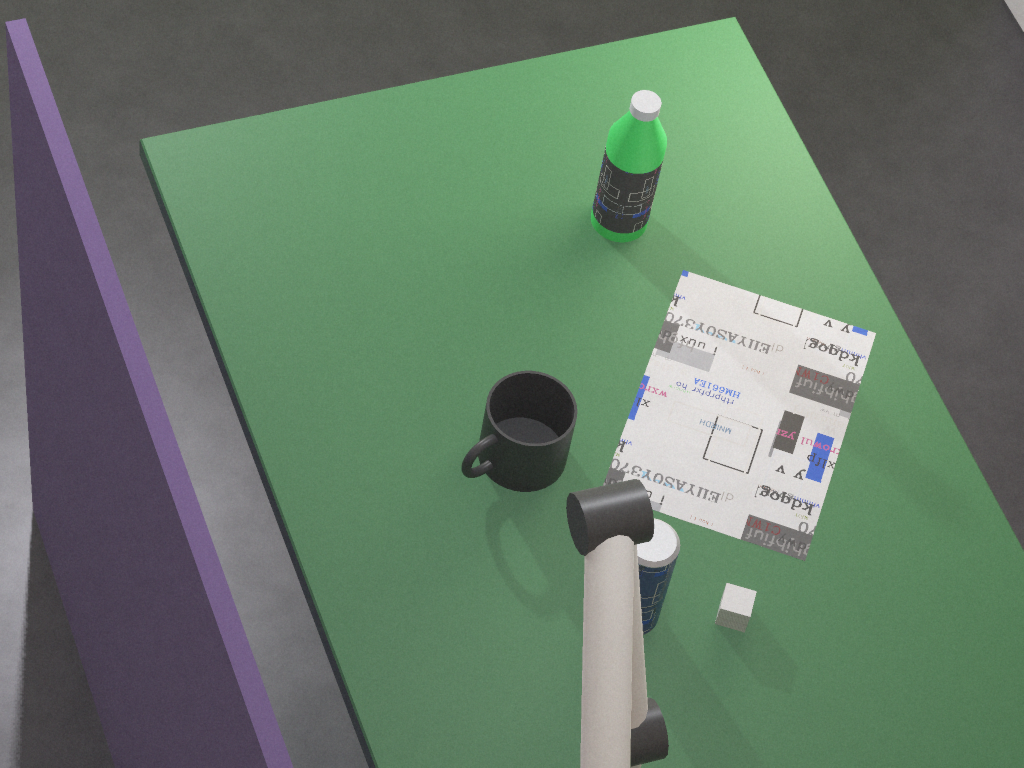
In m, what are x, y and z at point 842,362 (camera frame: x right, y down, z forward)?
(0.339, -0.022, 2.801)

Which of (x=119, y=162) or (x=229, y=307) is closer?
(x=229, y=307)

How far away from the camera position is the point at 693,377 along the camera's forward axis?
2769 mm

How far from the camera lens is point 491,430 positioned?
8.587 feet

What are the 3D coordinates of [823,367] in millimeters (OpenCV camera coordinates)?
(319, -17, 2795)

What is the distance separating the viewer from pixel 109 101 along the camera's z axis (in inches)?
148.72

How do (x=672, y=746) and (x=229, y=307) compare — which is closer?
(x=672, y=746)

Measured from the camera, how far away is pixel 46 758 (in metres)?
3.194

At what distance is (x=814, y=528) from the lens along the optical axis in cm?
268.0

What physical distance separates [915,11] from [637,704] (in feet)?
6.597

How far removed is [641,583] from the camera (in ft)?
8.211

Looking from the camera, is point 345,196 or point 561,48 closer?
point 345,196

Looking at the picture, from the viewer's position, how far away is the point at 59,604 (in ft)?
10.872

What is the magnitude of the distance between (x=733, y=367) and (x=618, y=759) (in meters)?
0.690

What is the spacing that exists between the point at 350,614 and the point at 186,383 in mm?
1016

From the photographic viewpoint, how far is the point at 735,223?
9.487ft

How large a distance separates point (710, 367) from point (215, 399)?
93.8cm

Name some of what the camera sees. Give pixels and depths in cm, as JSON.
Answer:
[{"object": "block", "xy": [735, 607], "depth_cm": 258.3}]
